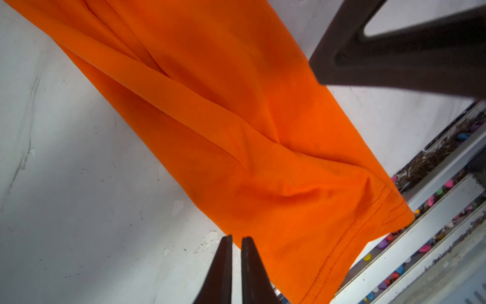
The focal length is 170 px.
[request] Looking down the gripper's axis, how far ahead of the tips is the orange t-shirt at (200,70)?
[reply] 0.110m
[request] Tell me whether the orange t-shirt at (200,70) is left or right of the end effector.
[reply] left
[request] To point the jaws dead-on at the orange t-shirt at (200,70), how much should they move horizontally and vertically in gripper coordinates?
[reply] left 0.037m, up 0.078m
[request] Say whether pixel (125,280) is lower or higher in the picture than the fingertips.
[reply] lower
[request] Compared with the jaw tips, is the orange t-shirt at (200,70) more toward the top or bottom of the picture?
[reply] top
